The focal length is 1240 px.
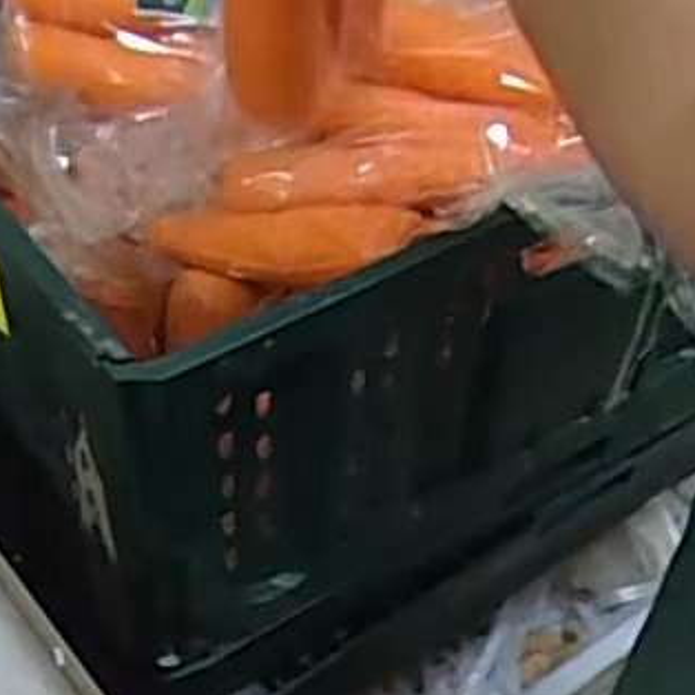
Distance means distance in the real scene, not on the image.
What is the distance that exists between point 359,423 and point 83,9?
31.5 centimetres

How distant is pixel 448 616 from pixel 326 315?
0.351 meters

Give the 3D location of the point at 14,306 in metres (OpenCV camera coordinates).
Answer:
(-0.168, -0.021, 0.616)

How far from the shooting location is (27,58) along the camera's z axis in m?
0.679

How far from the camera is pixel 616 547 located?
118.2cm

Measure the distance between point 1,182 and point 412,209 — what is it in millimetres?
240

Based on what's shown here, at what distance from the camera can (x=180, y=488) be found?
0.598 metres

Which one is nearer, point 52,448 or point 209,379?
point 209,379

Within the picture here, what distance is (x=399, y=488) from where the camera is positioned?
0.727 meters

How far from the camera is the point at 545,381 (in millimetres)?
769

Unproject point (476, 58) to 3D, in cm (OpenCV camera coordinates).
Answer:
(6.7, -15.1, 65.3)

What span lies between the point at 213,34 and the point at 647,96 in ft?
1.040

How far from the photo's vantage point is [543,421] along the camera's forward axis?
0.792 m

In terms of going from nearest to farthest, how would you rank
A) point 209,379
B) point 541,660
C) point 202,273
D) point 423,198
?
point 209,379 → point 423,198 → point 202,273 → point 541,660

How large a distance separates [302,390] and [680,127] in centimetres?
22.1

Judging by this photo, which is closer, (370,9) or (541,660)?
(370,9)

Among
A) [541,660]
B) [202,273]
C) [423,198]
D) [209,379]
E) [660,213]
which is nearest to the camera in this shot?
[660,213]

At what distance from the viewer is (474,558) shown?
82.2 cm

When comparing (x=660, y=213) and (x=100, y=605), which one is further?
(x=100, y=605)

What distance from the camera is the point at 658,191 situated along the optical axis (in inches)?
19.13

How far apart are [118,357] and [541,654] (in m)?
0.768

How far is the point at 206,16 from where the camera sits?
2.436ft

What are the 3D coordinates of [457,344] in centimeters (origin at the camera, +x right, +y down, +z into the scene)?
(6.0, -0.2, 68.6)
